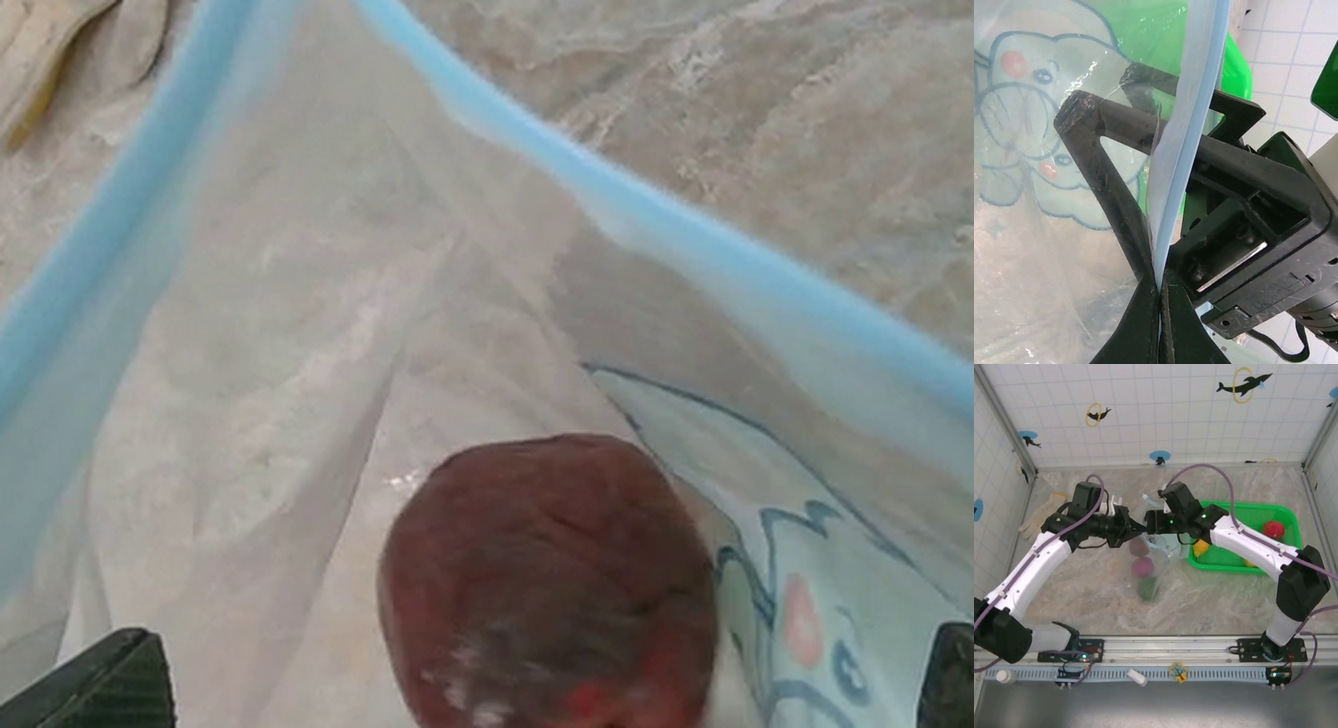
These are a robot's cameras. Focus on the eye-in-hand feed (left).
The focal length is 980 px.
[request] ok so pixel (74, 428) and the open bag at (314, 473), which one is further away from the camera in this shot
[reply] pixel (74, 428)
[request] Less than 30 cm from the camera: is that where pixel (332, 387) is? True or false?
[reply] false
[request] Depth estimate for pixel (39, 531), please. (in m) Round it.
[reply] 0.42 m
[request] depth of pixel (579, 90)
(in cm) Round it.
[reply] 33 cm
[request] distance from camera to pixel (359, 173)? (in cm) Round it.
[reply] 37 cm
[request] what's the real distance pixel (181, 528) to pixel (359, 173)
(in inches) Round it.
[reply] 6 in
